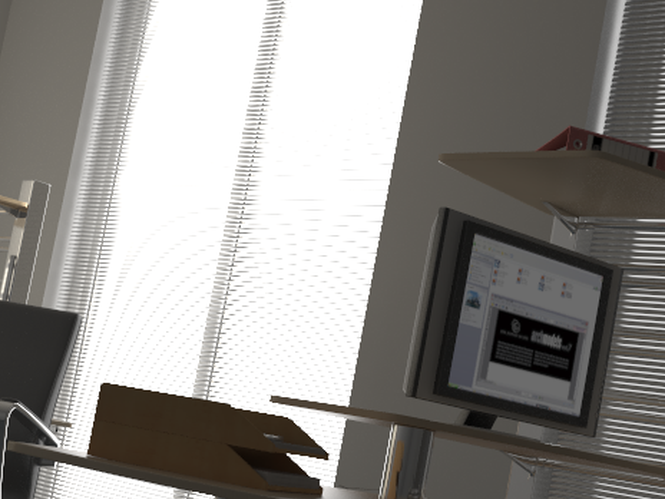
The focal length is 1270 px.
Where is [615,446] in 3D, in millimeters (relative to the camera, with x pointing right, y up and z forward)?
(876, -608, 3872)

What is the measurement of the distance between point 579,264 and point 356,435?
198 centimetres

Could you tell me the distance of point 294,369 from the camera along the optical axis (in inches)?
198

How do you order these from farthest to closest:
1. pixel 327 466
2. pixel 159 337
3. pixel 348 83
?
pixel 159 337 → pixel 348 83 → pixel 327 466

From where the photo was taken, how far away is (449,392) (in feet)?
8.05

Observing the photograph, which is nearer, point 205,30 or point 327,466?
point 327,466

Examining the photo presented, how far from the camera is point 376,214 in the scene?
16.2ft

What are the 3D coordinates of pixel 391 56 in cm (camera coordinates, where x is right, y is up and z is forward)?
(23, 73, 490)

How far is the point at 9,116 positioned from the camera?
21.4 feet

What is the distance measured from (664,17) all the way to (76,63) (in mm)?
3096

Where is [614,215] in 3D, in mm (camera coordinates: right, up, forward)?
(658, 78, 2964)

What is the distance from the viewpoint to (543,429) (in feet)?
9.76

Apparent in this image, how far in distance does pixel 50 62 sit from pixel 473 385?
4373 millimetres

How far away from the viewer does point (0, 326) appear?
11.5 ft

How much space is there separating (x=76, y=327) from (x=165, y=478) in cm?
180

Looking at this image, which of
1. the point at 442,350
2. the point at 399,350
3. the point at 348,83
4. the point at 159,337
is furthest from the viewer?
the point at 159,337

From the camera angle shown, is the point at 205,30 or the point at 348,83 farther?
the point at 205,30

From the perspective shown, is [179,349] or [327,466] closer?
[327,466]

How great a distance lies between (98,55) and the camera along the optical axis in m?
6.17

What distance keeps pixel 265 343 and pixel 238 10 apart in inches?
60.4

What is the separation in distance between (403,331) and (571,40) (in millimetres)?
1135

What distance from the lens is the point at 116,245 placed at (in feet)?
19.0

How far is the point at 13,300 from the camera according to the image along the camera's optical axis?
4611 mm
